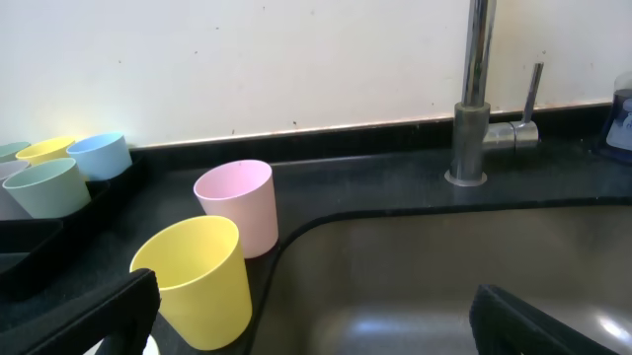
Operator: To tow the pink cup near column 229, row 187 over to the faucet, which way should the robot drag it, right or left? Answer in JSON.
Robot: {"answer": "right"}
Operator: If the photo were mistakenly rotated 180 degrees and then flipped top-to-bottom, which side of centre would the faucet be on, left or right? Answer in JSON.
Robot: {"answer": "left"}
Operator: If the image centre were the origin and the x-axis pointed right, would the yellow cup near column 192, row 254's x value be negative or positive? Answer in JSON.
Robot: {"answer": "negative"}
Operator: If someone viewed this photo upside down, would the faucet look lower than the yellow cup near column 192, row 254 to them? Answer in JSON.
Robot: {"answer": "yes"}
